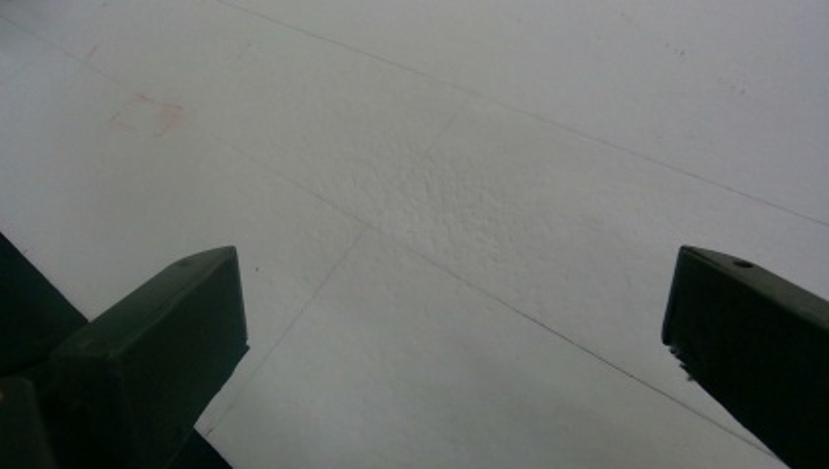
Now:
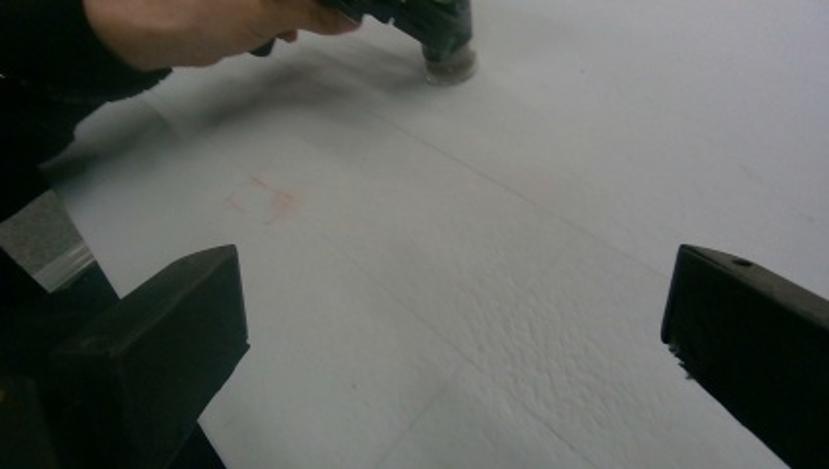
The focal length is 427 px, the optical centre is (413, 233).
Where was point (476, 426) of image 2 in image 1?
[379, 282]
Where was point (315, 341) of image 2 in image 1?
[217, 235]
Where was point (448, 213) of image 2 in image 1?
[342, 97]
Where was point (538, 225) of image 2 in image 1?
[431, 94]
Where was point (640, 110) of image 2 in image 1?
out of view
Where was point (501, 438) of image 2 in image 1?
[403, 288]
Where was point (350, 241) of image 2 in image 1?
[245, 138]
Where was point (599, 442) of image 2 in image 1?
[494, 274]
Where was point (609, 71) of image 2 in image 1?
out of view
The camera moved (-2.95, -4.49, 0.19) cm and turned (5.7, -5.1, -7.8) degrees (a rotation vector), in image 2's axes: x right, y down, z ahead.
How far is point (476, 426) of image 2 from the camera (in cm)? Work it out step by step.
In image 1: (379, 282)
Lens distortion: small
Corrected for the turn = (379, 282) rotated by (-5.7, 5.1, 7.8) degrees = (407, 323)
Disparity in y = 323 − 426 = -103 px
Pixels from centre = 323 − 233 = 90 px
Depth = (focal length × move down − pixels from centre × move ahead) / disparity = (427 × (-4.49) − 90 × 0.19) / (-103) = (-1917.23 − 17.1) / (-103) = -1934.33 / (-103) = 18.8 cm
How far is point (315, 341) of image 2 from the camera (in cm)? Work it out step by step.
In image 1: (217, 235)
Lens distortion: small
Corrected for the turn = (217, 235) rotated by (-5.7, 5.1, 7.8) degrees = (259, 253)
Disparity in y = 253 − 341 = -88 px
Pixels from centre = 253 − 233 = 20 px
Depth = (focal length × move down − pixels from centre × move ahead) / disparity = (427 × (-4.49) − 20 × 0.19) / (-88) = (-1917.23 − 3.8) / (-88) = -1921.03 / (-88) = 21.8 cm
